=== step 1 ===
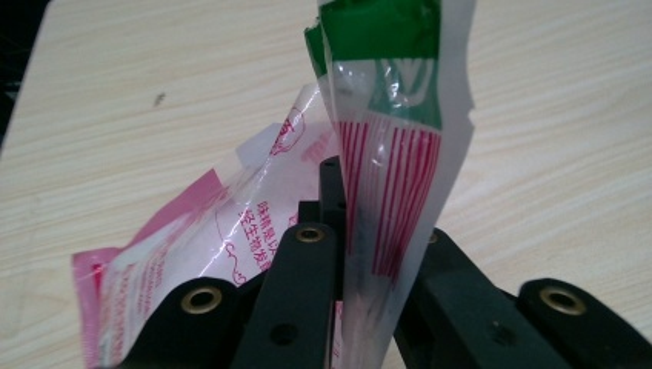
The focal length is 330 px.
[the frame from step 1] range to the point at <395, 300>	0.070 m
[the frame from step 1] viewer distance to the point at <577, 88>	0.245 m
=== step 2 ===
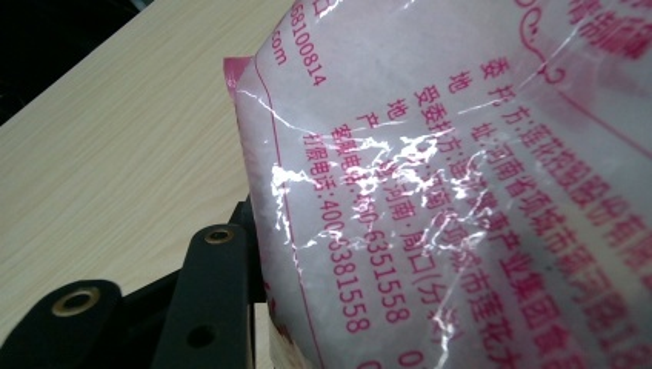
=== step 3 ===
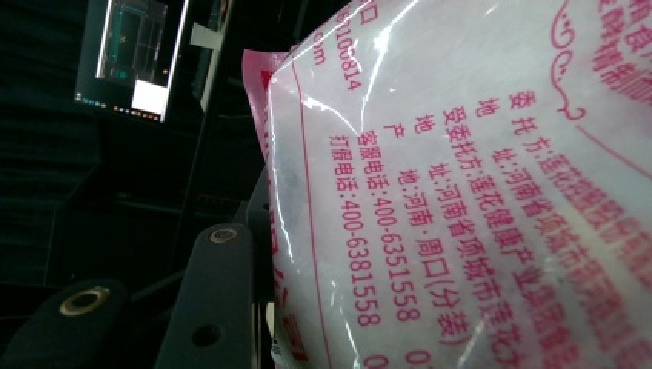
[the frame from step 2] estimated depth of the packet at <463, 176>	0.082 m
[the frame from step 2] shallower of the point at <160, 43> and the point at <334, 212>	the point at <334, 212>
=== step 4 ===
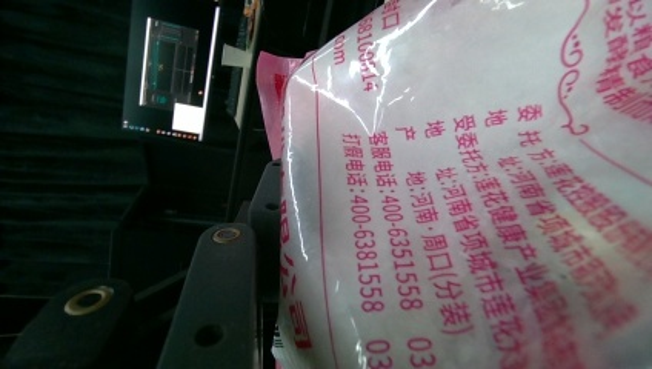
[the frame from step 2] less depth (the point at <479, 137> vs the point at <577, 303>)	the point at <577, 303>
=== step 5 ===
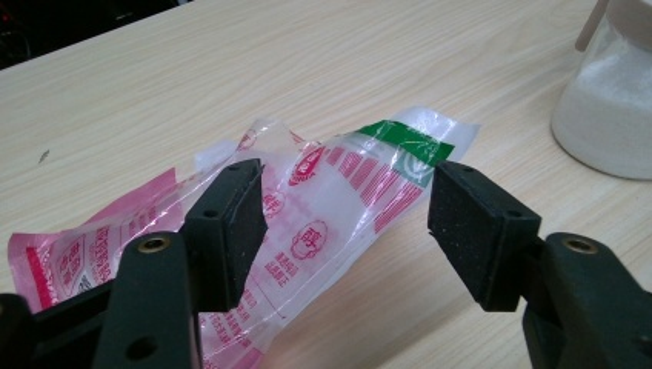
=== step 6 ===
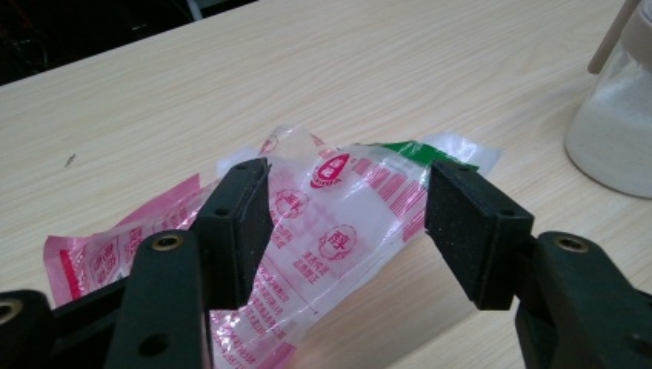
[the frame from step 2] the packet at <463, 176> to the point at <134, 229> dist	0.224 m
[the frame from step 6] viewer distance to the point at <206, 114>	0.317 m
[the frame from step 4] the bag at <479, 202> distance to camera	0.081 m
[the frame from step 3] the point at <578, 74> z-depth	0.080 m
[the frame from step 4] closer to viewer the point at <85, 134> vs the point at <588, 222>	the point at <588, 222>
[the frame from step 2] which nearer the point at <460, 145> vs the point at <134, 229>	the point at <460, 145>
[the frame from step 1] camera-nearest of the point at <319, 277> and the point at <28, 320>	the point at <319, 277>
